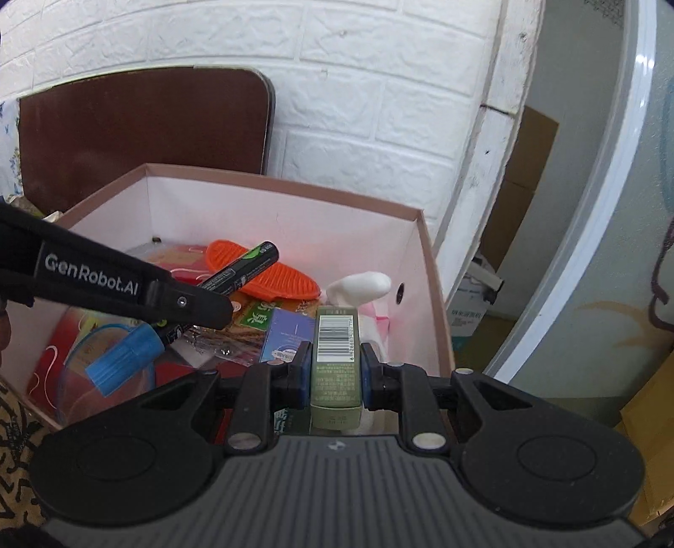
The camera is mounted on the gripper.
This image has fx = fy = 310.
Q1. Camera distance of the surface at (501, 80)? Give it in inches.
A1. 9.6

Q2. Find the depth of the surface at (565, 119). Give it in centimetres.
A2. 92.7

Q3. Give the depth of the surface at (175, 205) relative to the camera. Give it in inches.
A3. 12.1

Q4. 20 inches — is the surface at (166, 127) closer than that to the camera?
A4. yes

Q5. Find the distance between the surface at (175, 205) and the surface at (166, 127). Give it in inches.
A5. 3.5

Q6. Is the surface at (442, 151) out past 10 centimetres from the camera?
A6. yes

